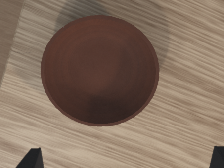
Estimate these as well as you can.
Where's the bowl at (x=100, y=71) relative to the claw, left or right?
left
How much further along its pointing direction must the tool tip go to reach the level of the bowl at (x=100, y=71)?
4.8 inches
